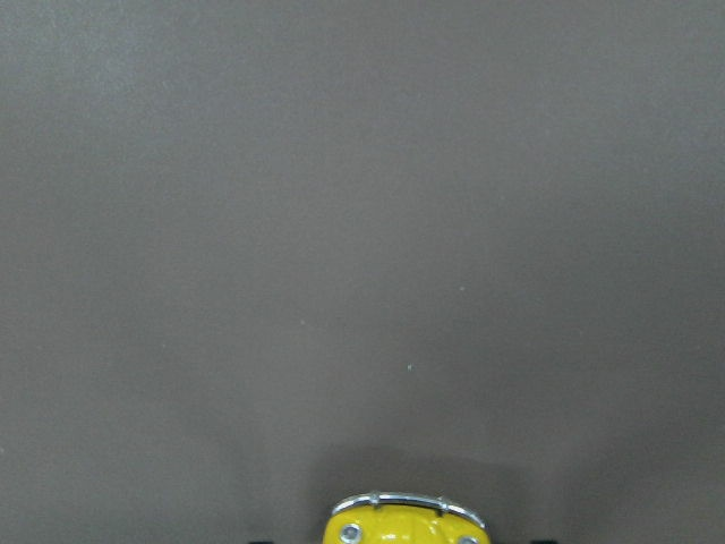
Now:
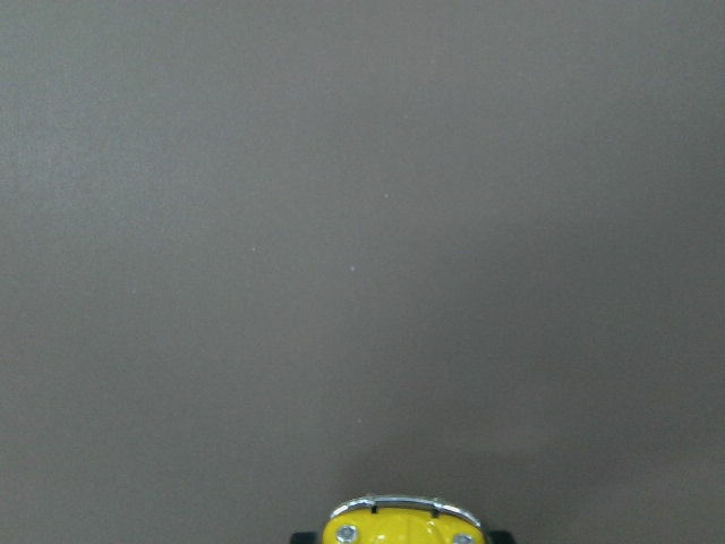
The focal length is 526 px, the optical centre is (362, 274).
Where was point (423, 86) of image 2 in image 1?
[528, 160]
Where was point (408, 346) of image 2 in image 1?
[453, 460]
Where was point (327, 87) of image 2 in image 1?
[417, 140]
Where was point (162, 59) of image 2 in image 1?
[227, 64]
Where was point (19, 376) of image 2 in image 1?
[28, 411]
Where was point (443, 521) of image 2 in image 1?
moved
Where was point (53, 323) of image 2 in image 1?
[70, 360]
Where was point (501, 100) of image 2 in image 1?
[615, 195]
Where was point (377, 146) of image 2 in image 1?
[462, 224]
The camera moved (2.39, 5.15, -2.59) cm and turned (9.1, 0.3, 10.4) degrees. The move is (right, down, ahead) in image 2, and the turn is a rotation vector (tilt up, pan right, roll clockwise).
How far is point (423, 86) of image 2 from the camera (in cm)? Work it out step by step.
Match in image 1: (528, 160)
Lens distortion: small
Corrected for the turn = (528, 160) rotated by (-9.1, -0.3, -10.4) degrees = (506, 218)
Shift in y = 218 - 86 = 132 px
Pixels from centre = 218 - 274 = -56 px
Depth = (focal length * move down - pixels from centre * move ahead) / shift = (526 * 5.15 - (-56) * (-2.59)) / 132 = (2708.9 - 145.04) / 132 = 2563.86 / 132 = 19.4 cm
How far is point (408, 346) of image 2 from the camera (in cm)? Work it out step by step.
Match in image 1: (453, 460)
Lens distortion: small
Corrected for the turn = (453, 460) rotated by (-9.1, -0.3, -10.4) degrees = (499, 538)
Shift in y = 538 - 346 = 192 px
Pixels from centre = 538 - 274 = 264 px
Depth = (focal length * move down - pixels from centre * move ahead) / shift = (526 * 5.15 - 264 * (-2.59)) / 192 = (2708.9 - (-683.76)) / 192 = 3392.66 / 192 = 17.7 cm
